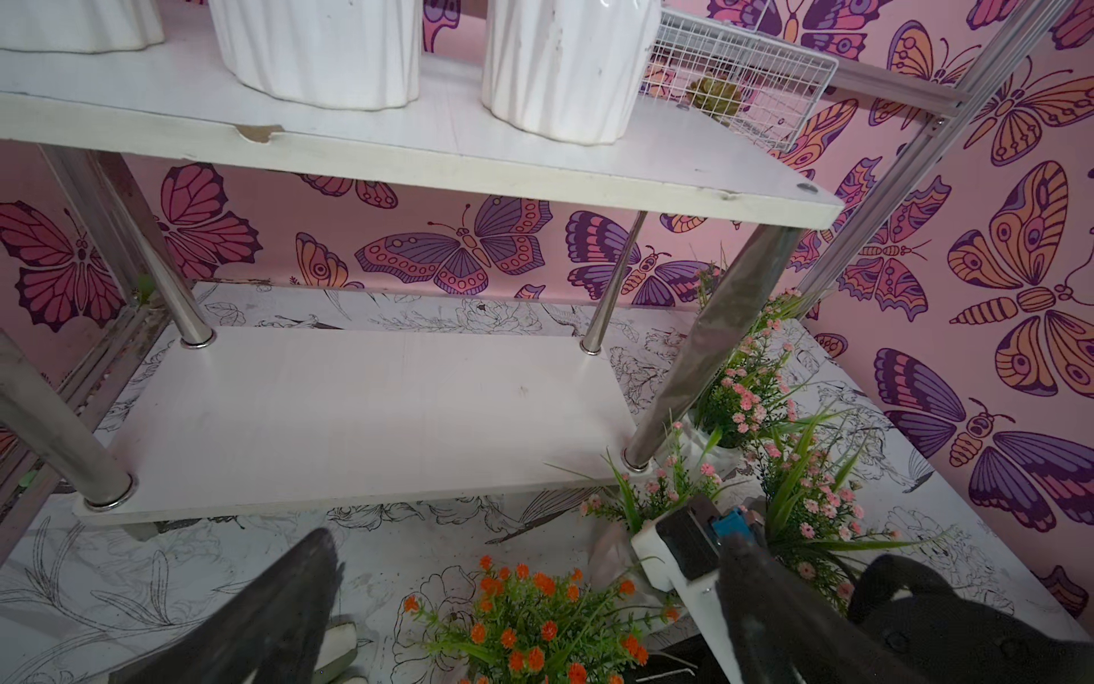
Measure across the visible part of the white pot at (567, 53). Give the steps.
Physical span ≈ 8.7 cm
Edge pixels: (483, 72), (644, 72)
Span in the image = 644 - 483 = 161 px
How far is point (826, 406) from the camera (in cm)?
64.6
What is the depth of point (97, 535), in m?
0.329
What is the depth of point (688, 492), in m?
0.291
